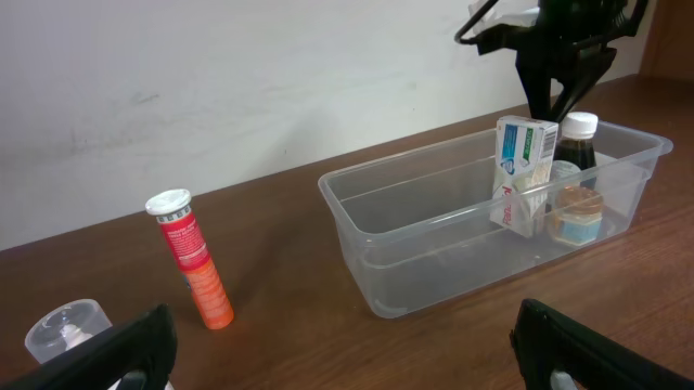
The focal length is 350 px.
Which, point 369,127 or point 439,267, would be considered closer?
point 439,267

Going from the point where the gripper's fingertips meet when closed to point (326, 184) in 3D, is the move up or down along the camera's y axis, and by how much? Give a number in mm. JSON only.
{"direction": "up", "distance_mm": 45}

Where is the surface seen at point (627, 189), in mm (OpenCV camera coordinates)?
(274, -7, 342)

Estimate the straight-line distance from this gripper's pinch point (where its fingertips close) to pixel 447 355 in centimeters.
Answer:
21.8

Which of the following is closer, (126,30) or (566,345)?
(566,345)

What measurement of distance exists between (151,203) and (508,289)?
0.318m

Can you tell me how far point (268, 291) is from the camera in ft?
1.217

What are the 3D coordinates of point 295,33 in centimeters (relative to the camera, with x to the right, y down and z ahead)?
(-8.6, -26.7, 57.3)

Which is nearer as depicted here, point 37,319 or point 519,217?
point 519,217

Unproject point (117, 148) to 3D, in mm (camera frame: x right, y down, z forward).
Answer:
(-362, -74, 549)

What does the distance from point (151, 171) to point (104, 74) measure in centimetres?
15.8

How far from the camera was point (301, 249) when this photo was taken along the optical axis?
0.429 meters

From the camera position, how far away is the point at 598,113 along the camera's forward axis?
68.4cm

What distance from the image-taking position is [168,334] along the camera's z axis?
0.305 feet

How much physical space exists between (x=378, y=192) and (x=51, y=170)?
505 mm

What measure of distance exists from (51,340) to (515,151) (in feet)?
1.255

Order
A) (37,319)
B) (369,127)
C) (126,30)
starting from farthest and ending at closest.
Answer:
(369,127) → (126,30) → (37,319)

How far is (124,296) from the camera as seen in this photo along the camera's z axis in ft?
1.310

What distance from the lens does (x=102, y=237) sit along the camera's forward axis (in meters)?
0.531

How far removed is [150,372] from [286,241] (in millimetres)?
368

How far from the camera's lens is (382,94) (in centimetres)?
67.6

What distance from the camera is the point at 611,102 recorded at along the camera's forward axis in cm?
73.0

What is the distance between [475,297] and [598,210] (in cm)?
15.0

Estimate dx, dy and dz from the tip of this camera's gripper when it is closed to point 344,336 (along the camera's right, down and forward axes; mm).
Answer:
(-2, 89, 212)

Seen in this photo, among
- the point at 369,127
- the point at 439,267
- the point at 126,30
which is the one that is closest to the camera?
the point at 439,267

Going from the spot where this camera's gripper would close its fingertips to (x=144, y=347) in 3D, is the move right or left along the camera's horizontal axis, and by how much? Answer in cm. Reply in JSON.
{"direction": "left", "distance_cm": 4.6}

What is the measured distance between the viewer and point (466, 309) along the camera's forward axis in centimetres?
31.3
